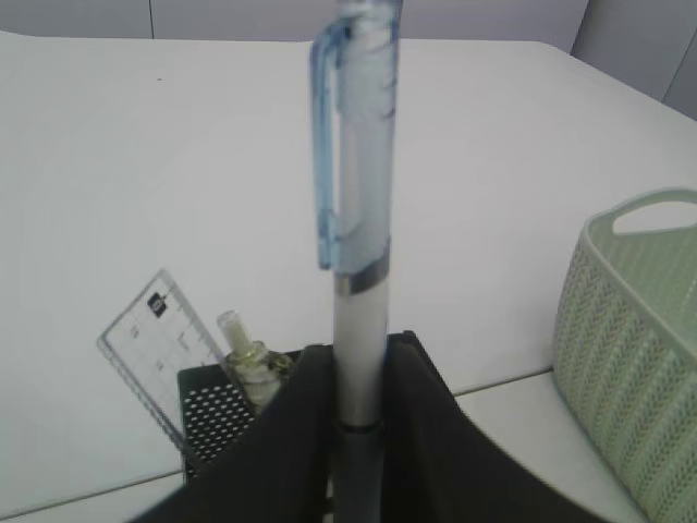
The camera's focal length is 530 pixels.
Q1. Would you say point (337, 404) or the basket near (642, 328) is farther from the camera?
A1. basket near (642, 328)

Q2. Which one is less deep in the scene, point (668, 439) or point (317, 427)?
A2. point (317, 427)

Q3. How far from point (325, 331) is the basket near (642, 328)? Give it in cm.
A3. 16

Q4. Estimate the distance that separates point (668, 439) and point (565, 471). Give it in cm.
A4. 6

